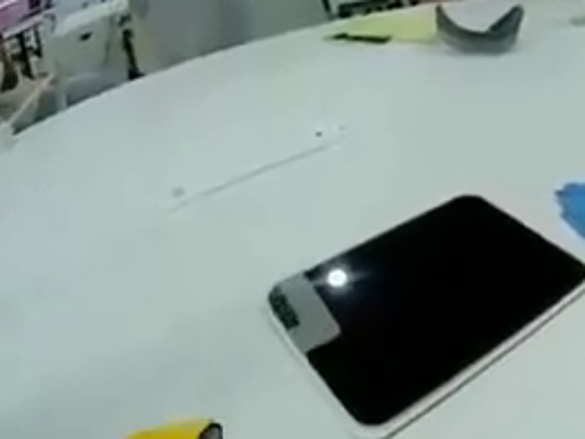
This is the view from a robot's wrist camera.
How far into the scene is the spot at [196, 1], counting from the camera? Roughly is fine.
108 cm
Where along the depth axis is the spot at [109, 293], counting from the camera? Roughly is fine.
45 cm
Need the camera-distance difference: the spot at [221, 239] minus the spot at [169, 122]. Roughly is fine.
-29 cm
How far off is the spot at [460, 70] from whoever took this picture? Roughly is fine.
75 cm
